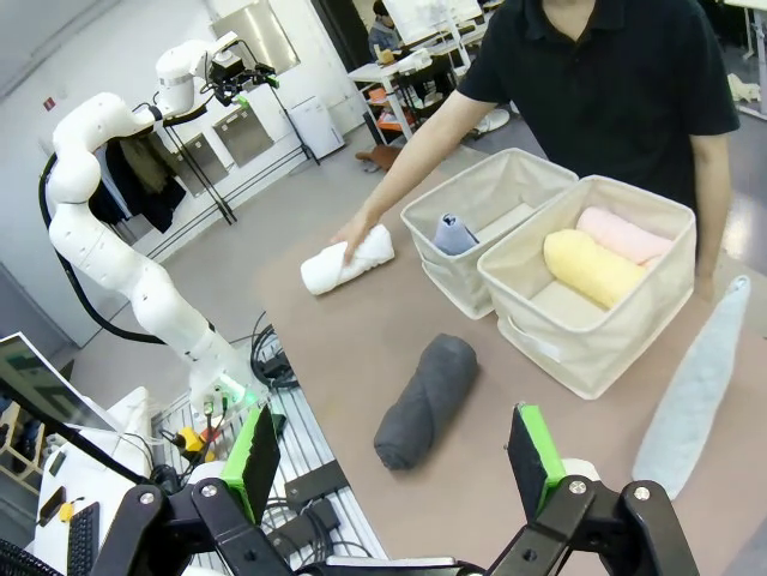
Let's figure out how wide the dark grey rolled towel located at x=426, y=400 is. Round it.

approximately 8 centimeters

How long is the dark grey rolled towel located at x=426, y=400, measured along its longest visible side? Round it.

approximately 21 centimeters

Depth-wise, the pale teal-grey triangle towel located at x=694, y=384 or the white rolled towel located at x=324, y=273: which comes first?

the pale teal-grey triangle towel

